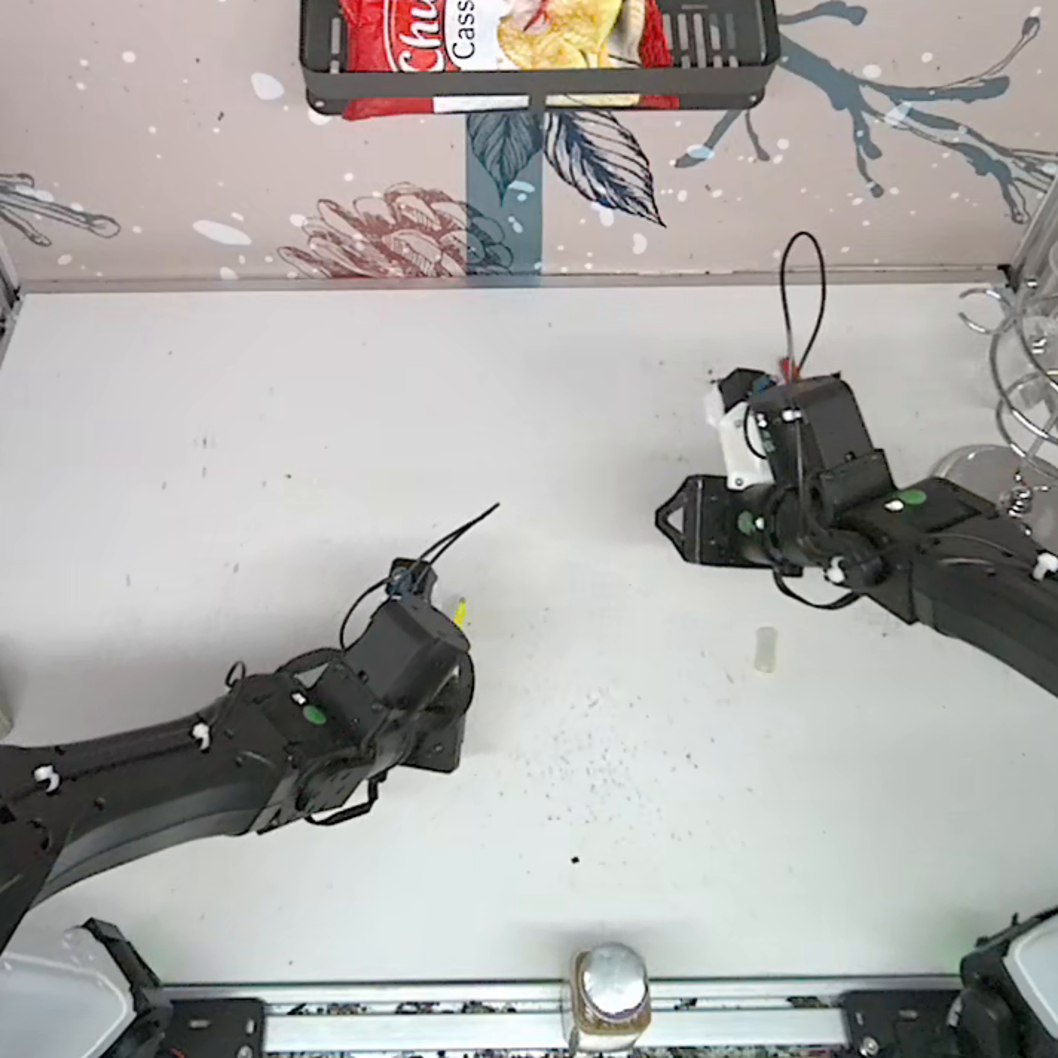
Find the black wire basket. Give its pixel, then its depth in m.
(727, 21), 0.963 m
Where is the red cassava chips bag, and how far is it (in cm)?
(448, 3), 89.8 cm
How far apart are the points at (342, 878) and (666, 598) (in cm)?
36.3
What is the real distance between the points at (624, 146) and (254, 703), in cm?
74.5
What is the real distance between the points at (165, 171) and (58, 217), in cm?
14.9
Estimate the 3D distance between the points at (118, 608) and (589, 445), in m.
0.478
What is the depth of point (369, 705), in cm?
67.3
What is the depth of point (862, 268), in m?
1.257
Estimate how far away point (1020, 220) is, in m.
1.227
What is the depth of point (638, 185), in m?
1.199
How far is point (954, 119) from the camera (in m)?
1.128
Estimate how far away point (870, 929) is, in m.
0.812
